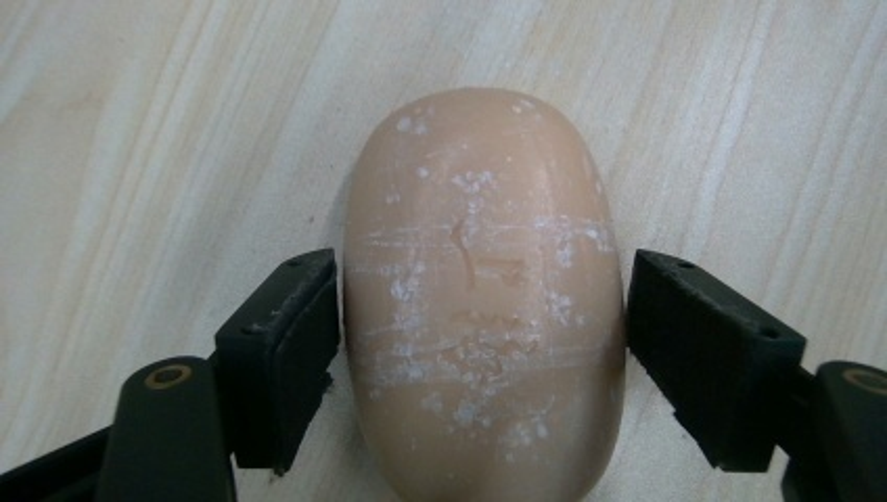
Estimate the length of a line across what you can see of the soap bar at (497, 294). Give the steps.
Real span ≈ 5.1 cm
Edge pixels: (344, 294), (622, 294)
Apparent span = 622 − 344 = 278 px
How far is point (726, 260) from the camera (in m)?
0.113
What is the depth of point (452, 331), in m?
0.074
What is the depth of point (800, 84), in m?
0.116
